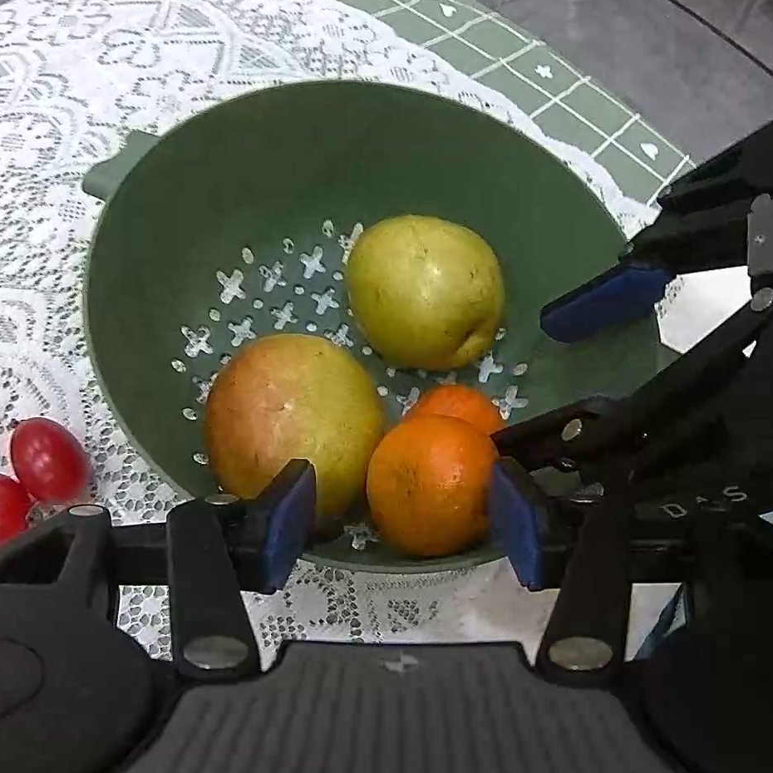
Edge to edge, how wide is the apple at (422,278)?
63mm
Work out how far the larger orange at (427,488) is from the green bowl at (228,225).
149mm
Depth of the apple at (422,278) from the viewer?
231mm
